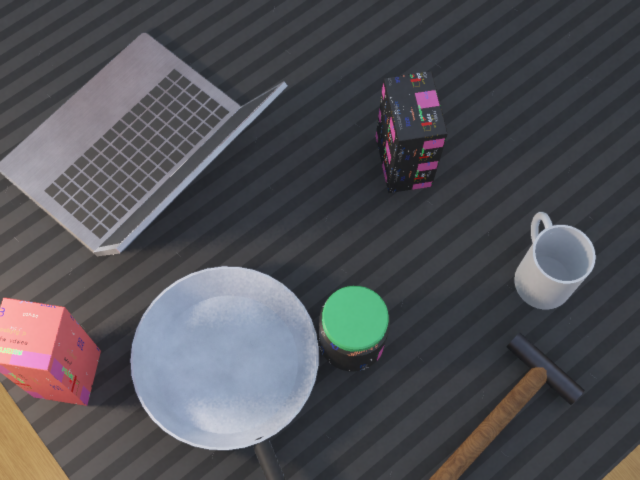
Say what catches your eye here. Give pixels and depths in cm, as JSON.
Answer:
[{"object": "mug", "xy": [557, 260], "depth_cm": 126.9}, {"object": "box", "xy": [410, 131], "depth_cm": 116.4}]

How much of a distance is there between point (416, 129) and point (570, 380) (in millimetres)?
380

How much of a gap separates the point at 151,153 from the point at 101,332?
10.48 inches

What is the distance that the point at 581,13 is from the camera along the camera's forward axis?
4.676 feet

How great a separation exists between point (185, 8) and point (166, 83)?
14.3 centimetres

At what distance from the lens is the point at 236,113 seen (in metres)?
1.31

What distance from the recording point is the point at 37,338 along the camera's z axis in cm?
102.3

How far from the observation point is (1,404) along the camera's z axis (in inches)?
81.11

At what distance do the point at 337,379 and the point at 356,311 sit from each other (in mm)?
126

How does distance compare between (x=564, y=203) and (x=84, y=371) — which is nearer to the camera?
(x=84, y=371)

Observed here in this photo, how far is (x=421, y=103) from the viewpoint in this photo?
3.870ft

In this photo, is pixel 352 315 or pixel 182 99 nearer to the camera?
pixel 352 315

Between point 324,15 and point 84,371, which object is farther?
point 324,15

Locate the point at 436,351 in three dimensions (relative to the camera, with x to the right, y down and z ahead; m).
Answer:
(0.155, 0.149, 1.225)

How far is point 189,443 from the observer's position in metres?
1.13

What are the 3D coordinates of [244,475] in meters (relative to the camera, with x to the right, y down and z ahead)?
(-0.096, 0.298, 1.163)

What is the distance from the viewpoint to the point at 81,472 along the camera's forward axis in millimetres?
1162

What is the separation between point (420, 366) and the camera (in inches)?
47.92
